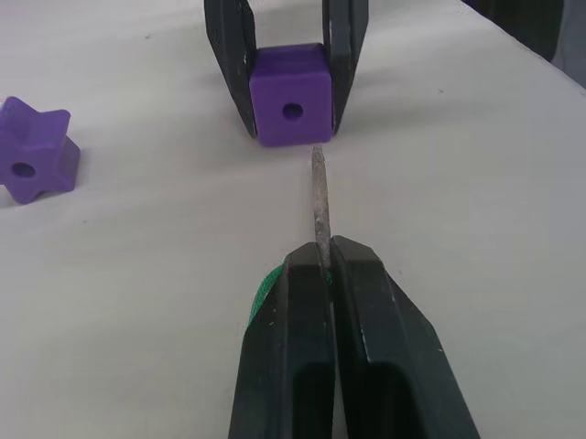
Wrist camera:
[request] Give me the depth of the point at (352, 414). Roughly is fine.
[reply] In this image, the depth of the point at (352, 414) is roughly 7 cm.
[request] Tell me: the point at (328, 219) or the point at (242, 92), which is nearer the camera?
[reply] In this photo, of the point at (328, 219) and the point at (242, 92), the one closer to the camera is the point at (328, 219).
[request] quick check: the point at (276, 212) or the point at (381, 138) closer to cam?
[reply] From the camera's viewpoint, the closer of the point at (276, 212) and the point at (381, 138) is the point at (276, 212).
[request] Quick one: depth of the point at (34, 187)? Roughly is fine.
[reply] The point at (34, 187) has a depth from the camera of 13 cm.
